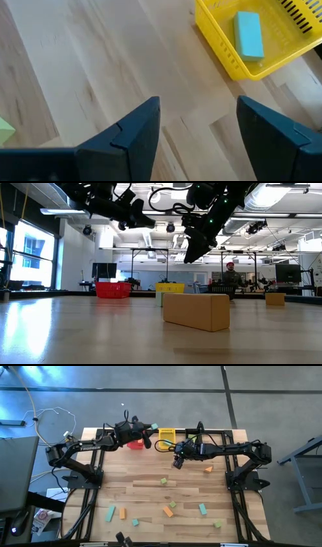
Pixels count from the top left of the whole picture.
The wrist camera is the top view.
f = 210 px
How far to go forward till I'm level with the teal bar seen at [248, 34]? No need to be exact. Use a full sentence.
In the gripper's forward direction, the gap from the tips to the teal bar seen at [248, 34] measures 16 centimetres.
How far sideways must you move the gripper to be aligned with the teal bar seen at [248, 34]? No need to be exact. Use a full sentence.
The left-right offset of the teal bar seen at [248, 34] with respect to the end effector is 7 centimetres to the right.
